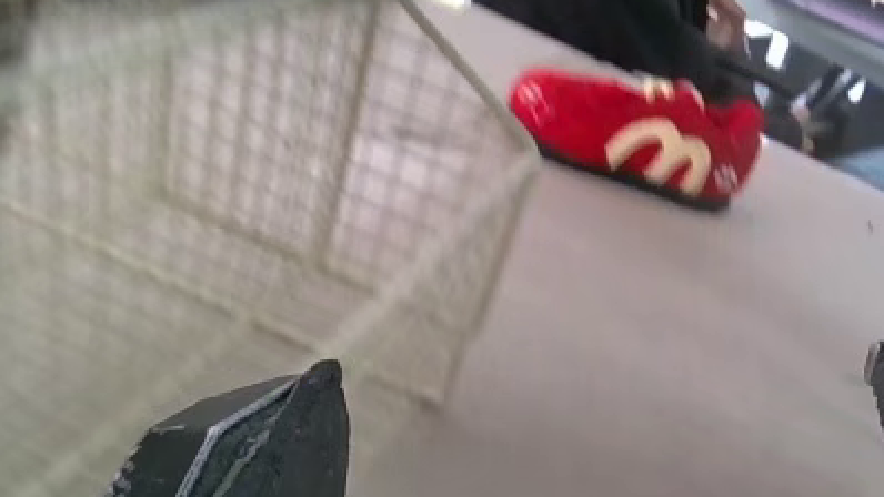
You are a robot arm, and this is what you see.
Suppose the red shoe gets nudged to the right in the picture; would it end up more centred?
no

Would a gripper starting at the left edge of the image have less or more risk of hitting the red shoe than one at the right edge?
less

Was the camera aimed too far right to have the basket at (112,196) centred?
yes

